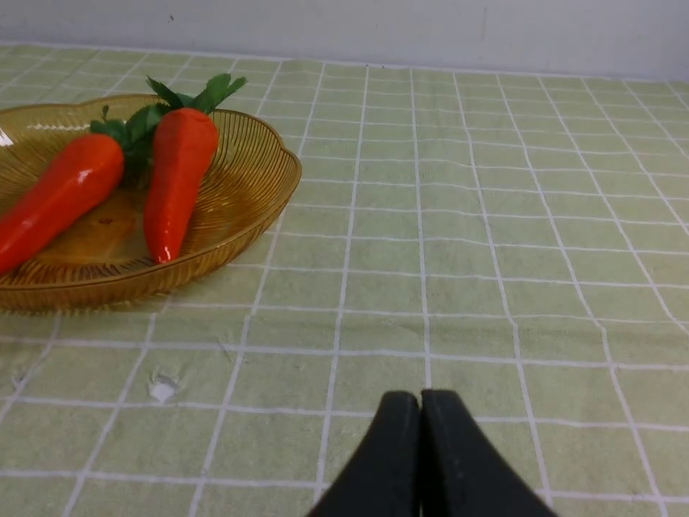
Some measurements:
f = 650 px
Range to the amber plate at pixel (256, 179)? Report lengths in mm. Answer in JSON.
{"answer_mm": 460}

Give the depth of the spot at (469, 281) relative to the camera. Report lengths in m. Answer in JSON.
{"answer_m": 0.409}

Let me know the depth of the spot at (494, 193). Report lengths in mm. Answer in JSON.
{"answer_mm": 508}

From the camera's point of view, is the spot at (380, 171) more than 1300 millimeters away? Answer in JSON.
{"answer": false}

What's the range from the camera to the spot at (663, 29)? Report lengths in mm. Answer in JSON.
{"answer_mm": 719}

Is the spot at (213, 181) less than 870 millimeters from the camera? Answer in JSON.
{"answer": true}

